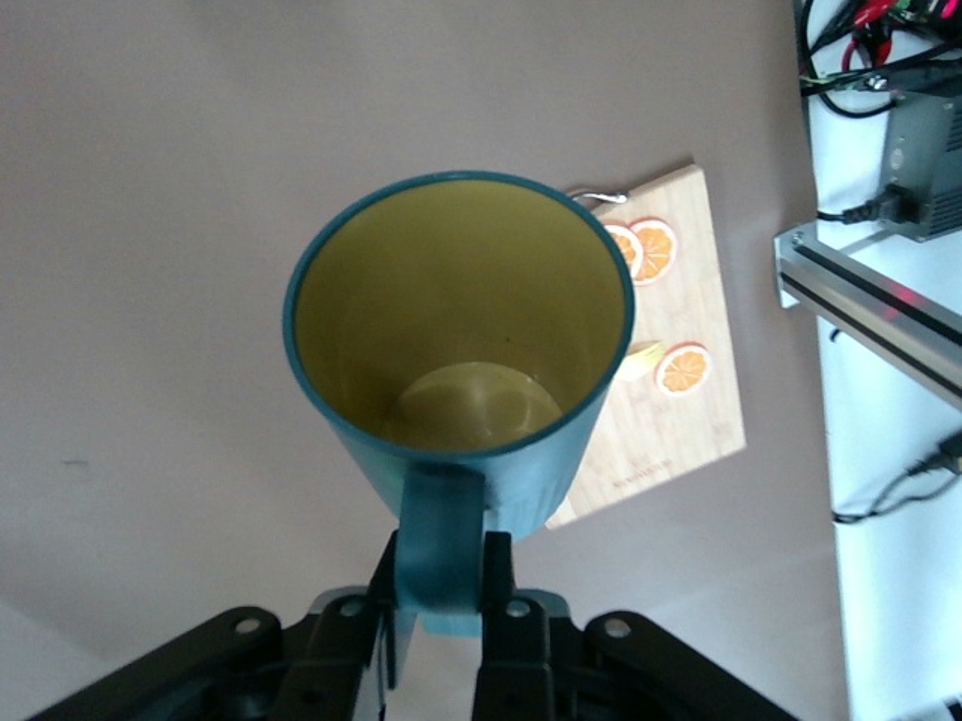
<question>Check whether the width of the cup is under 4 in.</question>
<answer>Yes.</answer>
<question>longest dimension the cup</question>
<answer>Approximately 4 in.</answer>
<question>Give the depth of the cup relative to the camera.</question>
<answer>Approximately 8 in.</answer>
